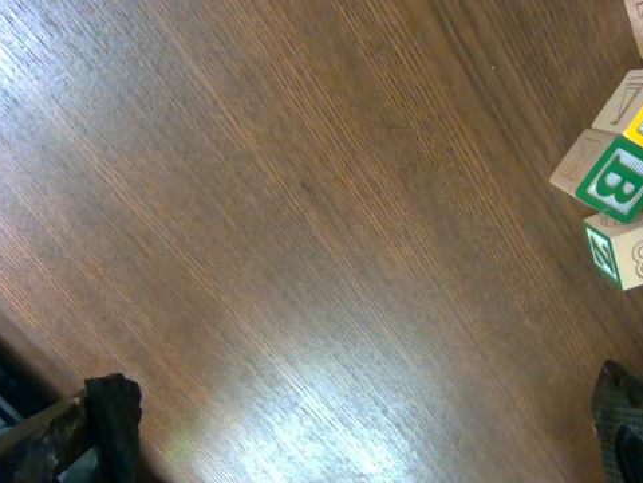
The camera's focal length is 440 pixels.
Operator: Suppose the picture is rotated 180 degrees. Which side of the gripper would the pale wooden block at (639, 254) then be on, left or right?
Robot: Left
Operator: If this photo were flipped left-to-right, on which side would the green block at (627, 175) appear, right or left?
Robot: Left
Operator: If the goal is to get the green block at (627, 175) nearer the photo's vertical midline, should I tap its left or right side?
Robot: Right
